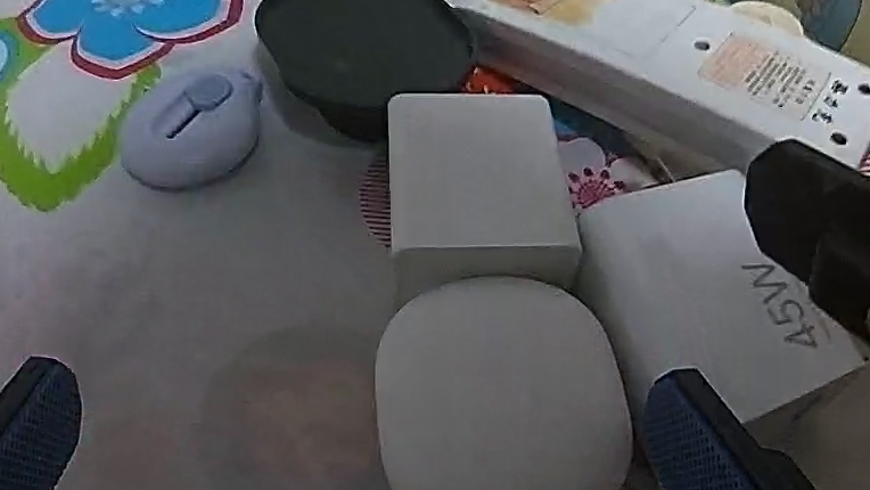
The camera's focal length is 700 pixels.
For the long white power strip to be deleted by the crop, which half of the frame should be trimmed off, right or left?
[A] left
[B] right
[B] right

If the long white power strip were slid sideways to the farther side edge of the photo, which edge would it reach, left or right?
[A] right
[B] left
[B] left

